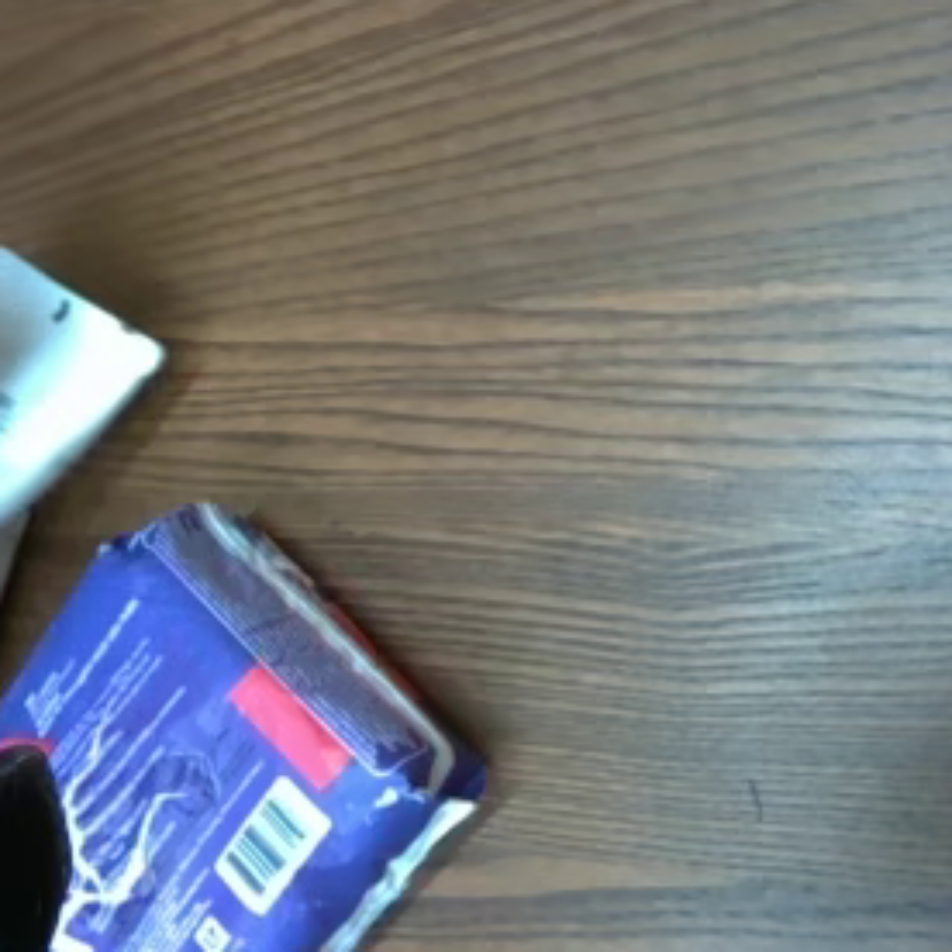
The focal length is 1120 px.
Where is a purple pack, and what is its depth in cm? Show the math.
Position in the image: (270, 784)
Edge pixels: (26, 668), (357, 938)
Apparent size = √((357 − 26)² + (938 − 668)²) = 427 px
Real size ≈ 12.3 cm
Distance = focal length × real size ÷ apparent size = 1120 × 12.3 ÷ 427 = 32.3 cm
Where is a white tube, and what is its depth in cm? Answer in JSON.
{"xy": [50, 374], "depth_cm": 35.3}
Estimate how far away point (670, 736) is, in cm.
31.4
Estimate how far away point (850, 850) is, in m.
0.294
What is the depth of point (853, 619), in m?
0.301
